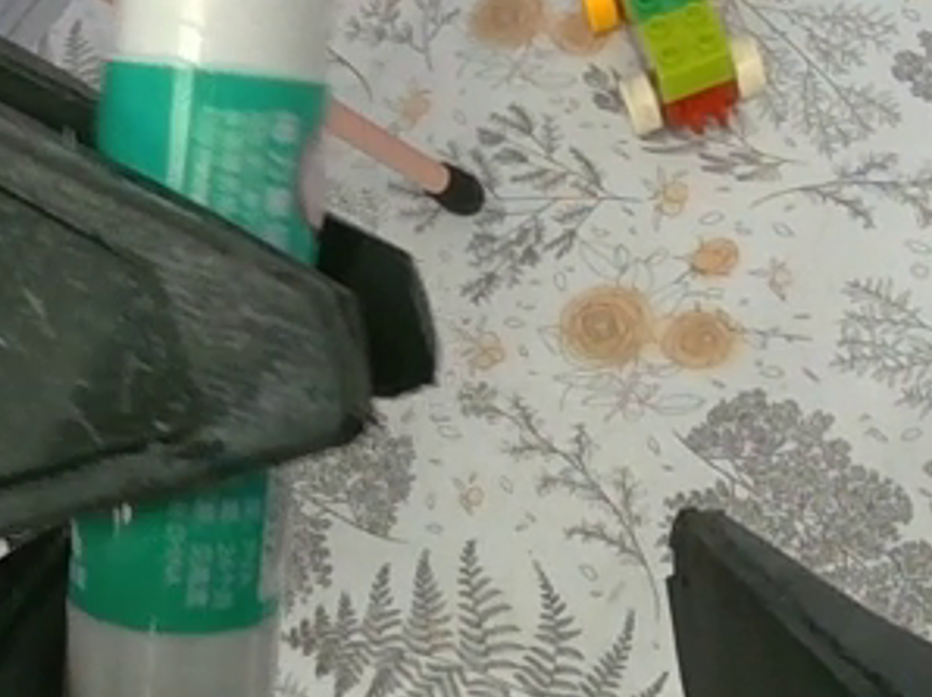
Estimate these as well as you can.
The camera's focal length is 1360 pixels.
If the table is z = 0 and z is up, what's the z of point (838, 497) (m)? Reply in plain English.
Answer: Its height is 0.000 meters.
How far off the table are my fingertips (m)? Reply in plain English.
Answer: The drop is 0.386 meters.
